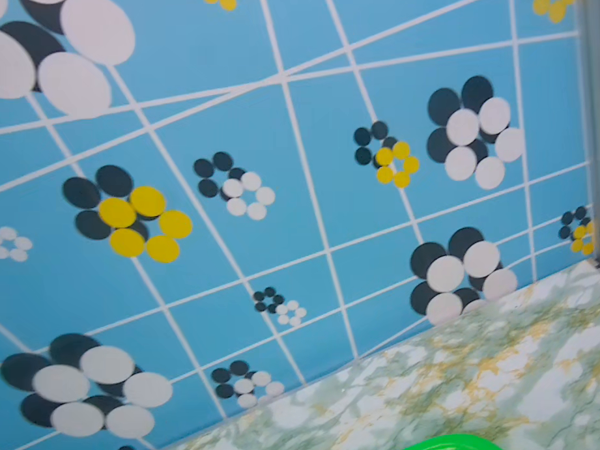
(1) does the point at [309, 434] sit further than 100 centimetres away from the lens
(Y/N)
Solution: N
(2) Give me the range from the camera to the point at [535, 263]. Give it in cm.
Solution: 57.7 centimetres
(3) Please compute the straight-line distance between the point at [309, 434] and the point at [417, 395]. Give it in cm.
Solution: 14.0 centimetres
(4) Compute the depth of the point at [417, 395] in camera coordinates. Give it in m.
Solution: 0.502 metres
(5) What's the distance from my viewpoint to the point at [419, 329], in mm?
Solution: 621 millimetres
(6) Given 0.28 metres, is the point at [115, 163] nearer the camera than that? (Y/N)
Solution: N
